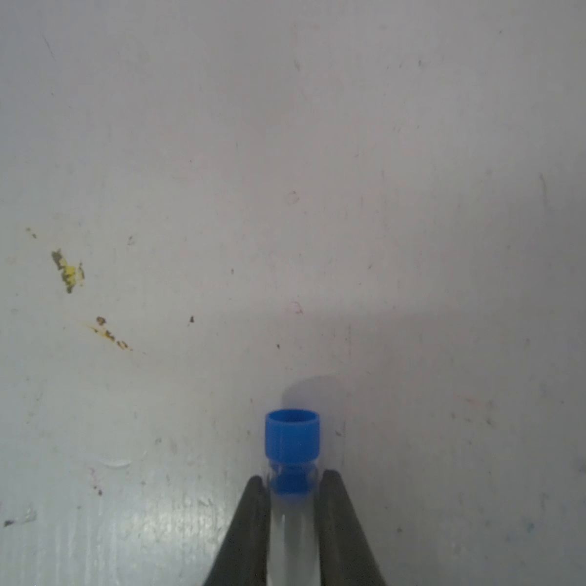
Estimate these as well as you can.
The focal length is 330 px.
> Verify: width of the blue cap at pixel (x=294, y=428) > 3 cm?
No.
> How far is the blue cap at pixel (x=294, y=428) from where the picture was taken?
84 mm.
